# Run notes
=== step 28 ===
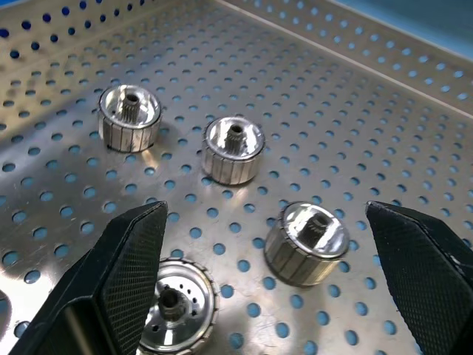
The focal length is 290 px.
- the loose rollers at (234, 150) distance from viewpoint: 16 centimeters
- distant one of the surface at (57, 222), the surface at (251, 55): the surface at (251, 55)
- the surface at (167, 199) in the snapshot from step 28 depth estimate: 17 centimeters
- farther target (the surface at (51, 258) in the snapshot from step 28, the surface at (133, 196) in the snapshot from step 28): the surface at (133, 196) in the snapshot from step 28
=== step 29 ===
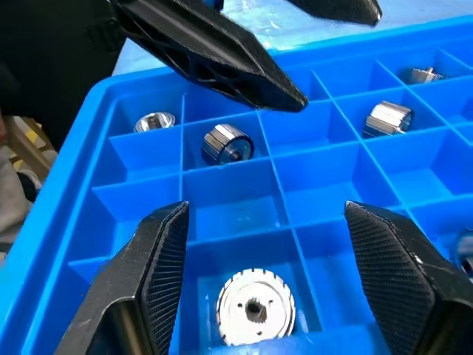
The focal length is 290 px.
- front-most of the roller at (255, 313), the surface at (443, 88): the roller at (255, 313)
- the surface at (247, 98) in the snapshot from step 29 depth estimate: 10 centimeters
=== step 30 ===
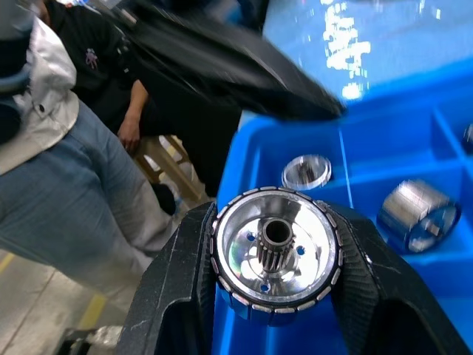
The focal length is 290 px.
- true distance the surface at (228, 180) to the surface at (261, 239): 10 centimeters
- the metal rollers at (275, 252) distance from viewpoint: 7 centimeters
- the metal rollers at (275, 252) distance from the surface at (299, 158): 13 centimeters
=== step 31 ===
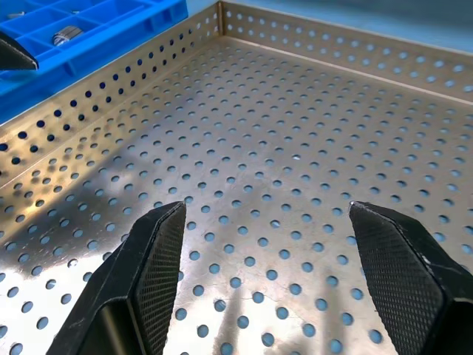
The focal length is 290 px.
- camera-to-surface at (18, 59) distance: 19 centimeters
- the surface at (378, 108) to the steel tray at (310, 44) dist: 10 centimeters
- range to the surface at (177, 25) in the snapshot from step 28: 27 centimeters
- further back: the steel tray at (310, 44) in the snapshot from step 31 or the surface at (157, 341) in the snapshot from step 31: the steel tray at (310, 44) in the snapshot from step 31
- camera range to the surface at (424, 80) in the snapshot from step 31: 27 centimeters
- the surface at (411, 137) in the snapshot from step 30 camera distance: 18 centimeters
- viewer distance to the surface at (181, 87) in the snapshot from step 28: 22 centimeters
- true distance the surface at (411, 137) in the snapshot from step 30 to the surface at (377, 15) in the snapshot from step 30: 28 centimeters
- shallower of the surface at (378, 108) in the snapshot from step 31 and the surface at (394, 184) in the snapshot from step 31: the surface at (394, 184) in the snapshot from step 31
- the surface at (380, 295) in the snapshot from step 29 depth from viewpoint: 8 centimeters
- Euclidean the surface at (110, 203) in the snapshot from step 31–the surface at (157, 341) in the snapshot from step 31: 16 centimeters
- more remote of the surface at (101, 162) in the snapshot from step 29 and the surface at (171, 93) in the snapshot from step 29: the surface at (171, 93) in the snapshot from step 29
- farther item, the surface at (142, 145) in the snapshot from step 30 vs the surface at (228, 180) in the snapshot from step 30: the surface at (142, 145) in the snapshot from step 30
